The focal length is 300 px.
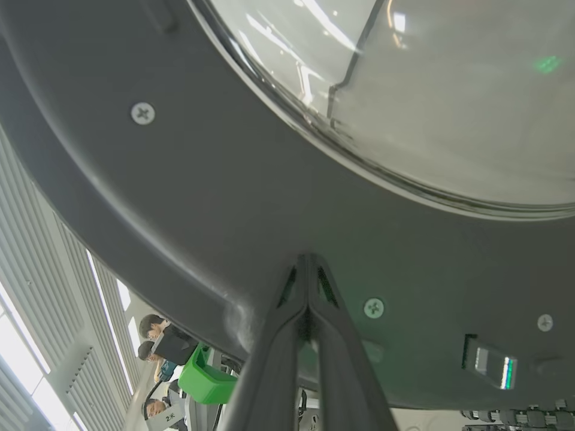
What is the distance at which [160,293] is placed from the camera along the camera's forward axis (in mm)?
103

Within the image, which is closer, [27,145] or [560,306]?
[27,145]

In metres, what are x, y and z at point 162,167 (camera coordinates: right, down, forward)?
(-0.046, -0.018, 0.111)

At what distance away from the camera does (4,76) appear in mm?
101

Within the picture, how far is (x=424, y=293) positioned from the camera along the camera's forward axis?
11.6cm

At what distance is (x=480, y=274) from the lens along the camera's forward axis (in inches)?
4.77

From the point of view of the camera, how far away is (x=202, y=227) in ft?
0.36

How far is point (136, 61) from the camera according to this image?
112mm

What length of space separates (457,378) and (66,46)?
0.20 meters

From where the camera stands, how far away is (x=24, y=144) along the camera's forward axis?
10.0cm

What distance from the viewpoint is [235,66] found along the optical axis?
123 millimetres

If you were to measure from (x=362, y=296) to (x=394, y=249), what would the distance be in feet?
0.08

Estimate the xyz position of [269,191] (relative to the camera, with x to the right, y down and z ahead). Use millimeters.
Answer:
(-7, -9, 116)

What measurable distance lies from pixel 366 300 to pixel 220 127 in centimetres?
8.9

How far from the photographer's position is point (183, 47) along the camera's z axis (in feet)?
0.38

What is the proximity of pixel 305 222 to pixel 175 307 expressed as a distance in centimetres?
5.7

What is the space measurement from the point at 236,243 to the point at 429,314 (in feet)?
0.27

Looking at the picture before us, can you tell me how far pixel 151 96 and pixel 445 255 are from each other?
133mm

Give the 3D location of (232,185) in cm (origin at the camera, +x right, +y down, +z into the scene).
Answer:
(-2.1, -1.1, 11.5)

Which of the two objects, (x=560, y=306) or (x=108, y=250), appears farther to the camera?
(x=560, y=306)
